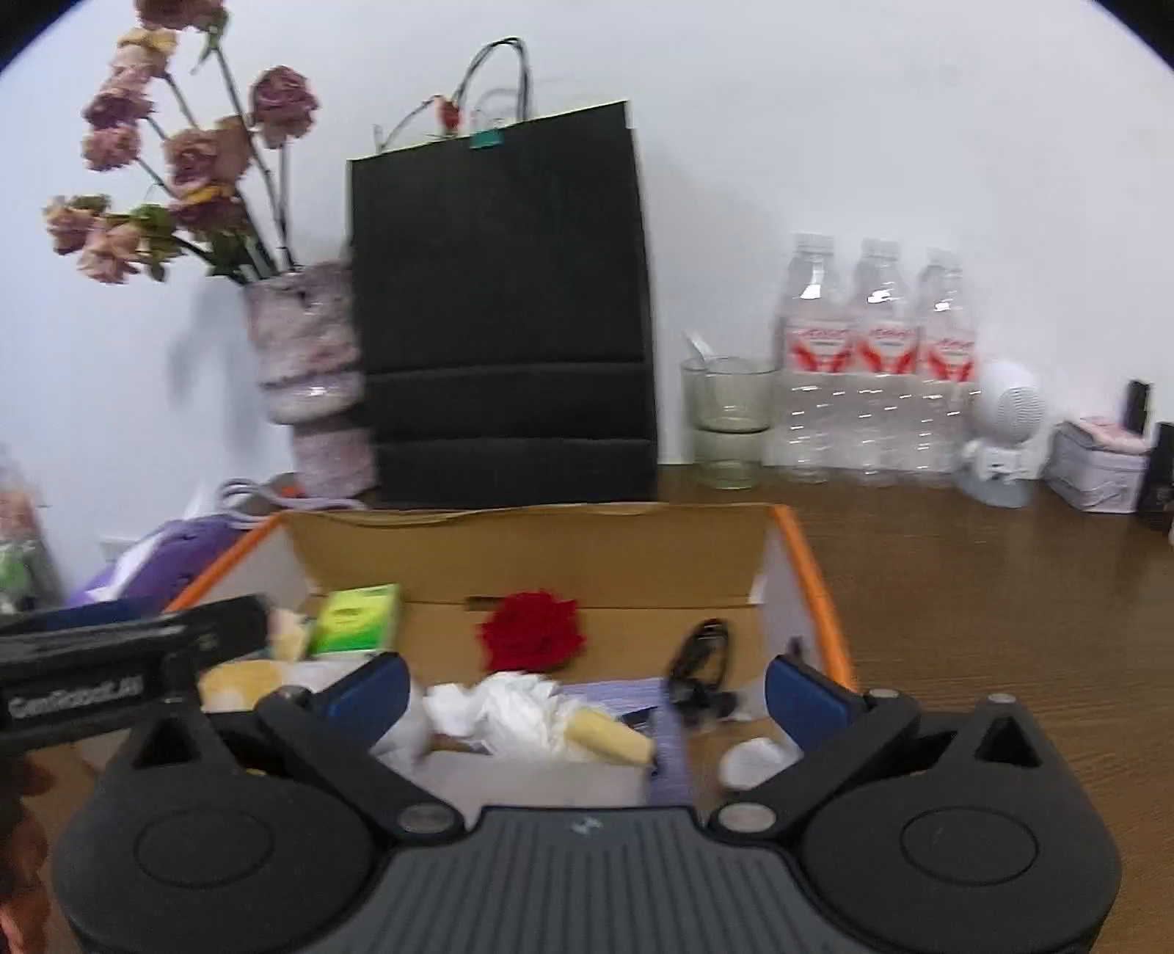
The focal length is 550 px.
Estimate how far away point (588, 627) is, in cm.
32.0
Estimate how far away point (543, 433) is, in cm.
43.7
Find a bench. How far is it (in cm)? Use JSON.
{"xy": [991, 588], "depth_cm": 31.2}
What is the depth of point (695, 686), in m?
0.242
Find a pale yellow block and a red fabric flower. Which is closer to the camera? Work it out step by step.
Pale yellow block: at (613, 734), depth ~ 19.0 cm
Red fabric flower: at (533, 632), depth ~ 27.7 cm
Comparison: 19.0 < 27.7
Closer to the camera: pale yellow block
